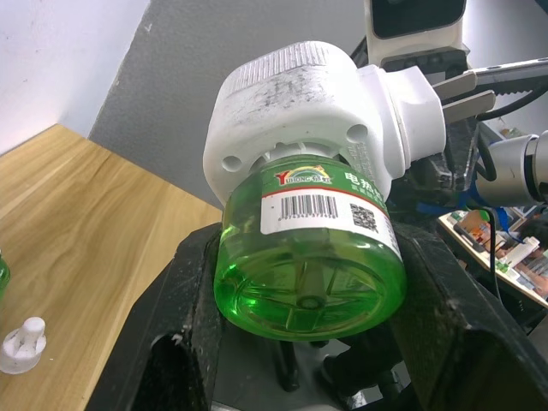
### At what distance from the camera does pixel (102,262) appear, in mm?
358 millimeters.

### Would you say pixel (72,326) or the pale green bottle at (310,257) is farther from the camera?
Pixel (72,326).

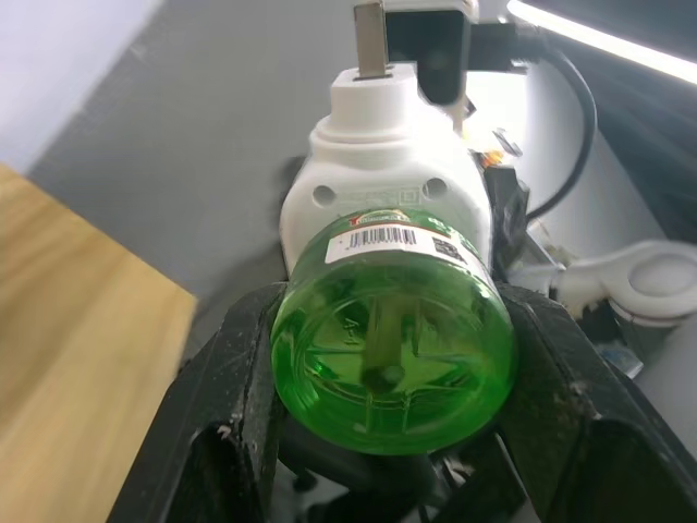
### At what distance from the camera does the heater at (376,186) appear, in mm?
99 millimeters.

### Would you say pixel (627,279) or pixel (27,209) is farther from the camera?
Pixel (27,209).

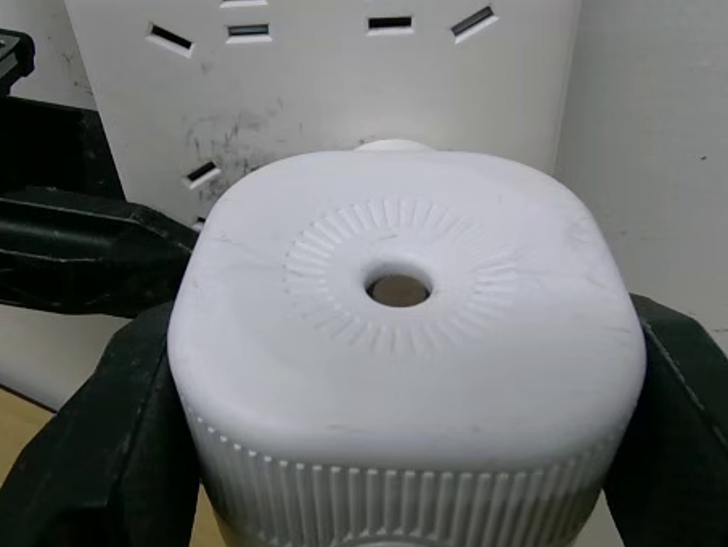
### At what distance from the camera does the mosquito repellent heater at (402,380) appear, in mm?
68 millimeters.

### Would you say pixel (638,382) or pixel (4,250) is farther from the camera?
Pixel (4,250).

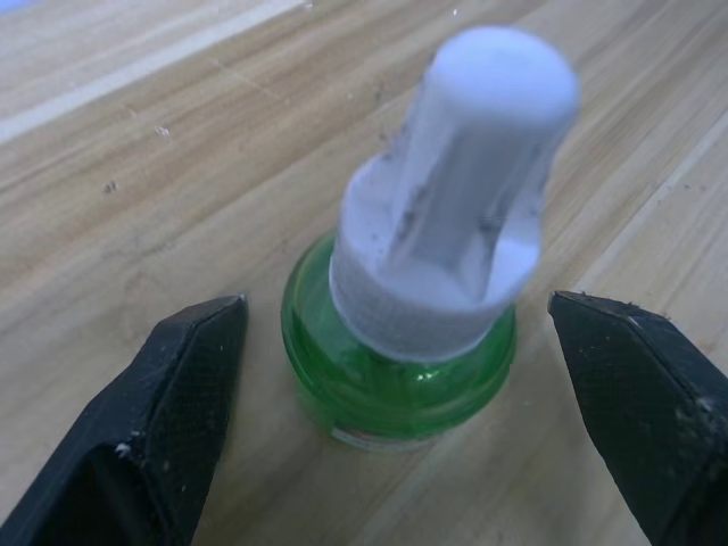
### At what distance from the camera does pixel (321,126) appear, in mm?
141 millimeters.

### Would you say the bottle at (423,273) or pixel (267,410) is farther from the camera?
Pixel (267,410).

